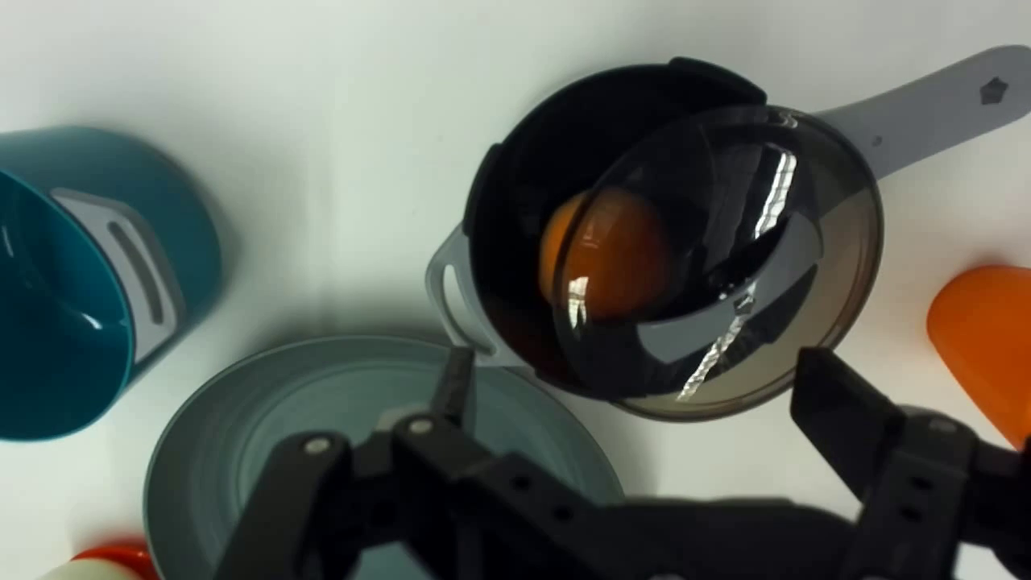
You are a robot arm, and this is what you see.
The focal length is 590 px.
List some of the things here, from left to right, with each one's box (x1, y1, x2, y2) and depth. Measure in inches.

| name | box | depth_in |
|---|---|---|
| orange plastic object | [72, 544, 160, 580] | 13.8 |
| gray-green plate | [144, 337, 623, 580] | 12.3 |
| orange plastic object | [927, 266, 1031, 449] | 9.3 |

